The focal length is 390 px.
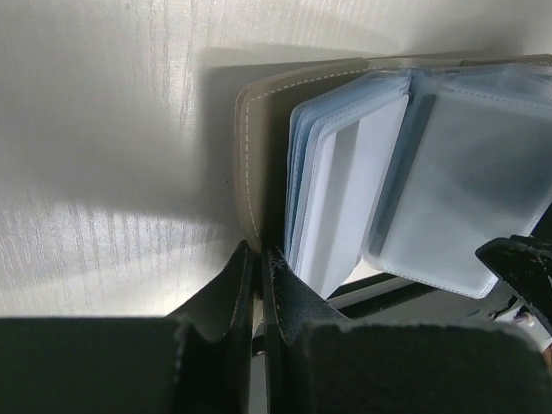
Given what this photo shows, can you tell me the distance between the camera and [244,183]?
125mm

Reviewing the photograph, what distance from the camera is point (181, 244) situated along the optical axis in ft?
0.484

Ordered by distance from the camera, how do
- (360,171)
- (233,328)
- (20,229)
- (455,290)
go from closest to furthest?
1. (233,328)
2. (20,229)
3. (360,171)
4. (455,290)

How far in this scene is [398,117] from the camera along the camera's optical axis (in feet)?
0.487

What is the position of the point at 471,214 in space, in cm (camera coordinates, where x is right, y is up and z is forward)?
(8.1, -0.3, 16.5)

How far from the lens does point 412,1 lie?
5.27 inches

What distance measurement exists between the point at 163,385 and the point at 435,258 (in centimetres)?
17.1

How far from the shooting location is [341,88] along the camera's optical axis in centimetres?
12.8

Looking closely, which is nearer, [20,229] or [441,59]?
[20,229]

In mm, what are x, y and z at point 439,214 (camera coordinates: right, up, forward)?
(70, -3, 170)

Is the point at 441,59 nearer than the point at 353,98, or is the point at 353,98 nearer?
the point at 353,98

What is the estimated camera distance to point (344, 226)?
0.155m

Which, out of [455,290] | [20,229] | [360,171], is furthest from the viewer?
[455,290]

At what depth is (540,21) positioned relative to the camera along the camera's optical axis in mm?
173

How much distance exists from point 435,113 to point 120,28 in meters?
0.114

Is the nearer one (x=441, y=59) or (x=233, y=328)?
(x=233, y=328)

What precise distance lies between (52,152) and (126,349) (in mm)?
91

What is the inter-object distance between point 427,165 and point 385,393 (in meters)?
0.144

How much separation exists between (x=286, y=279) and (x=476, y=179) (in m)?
0.098

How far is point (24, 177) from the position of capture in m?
0.104

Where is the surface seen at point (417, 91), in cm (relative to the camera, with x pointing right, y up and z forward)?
(5.4, 4.4, 15.0)

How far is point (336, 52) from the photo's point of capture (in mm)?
131

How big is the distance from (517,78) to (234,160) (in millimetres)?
122
